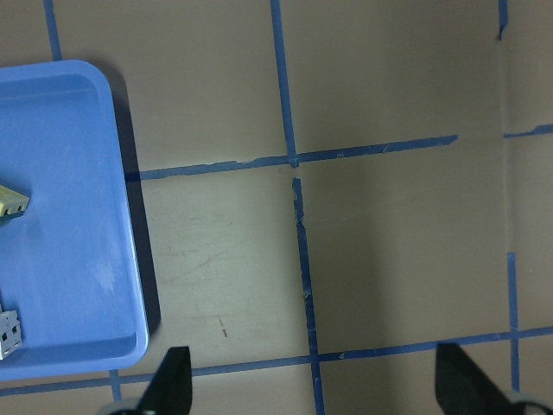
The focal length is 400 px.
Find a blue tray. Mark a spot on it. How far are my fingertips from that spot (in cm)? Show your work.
Where the fingertips would meet: at (310, 352), depth: about 16.0 cm
Blue tray: at (70, 277), depth: about 45.8 cm
Ahead = object depth - fingertip depth = 45.8 - 16.0 = 29.8 cm
Right of the fingertips: about -25.1 cm
Down from the fingertips: about 2.0 cm
Distance = sqrt(ahead^2 + right^2 + down^2) = sqrt(29.8^2 + (-25.1)^2 + 2.0^2) = 39.0 cm
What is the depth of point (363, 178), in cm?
45.0
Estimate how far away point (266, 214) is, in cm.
45.3
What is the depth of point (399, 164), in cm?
44.8
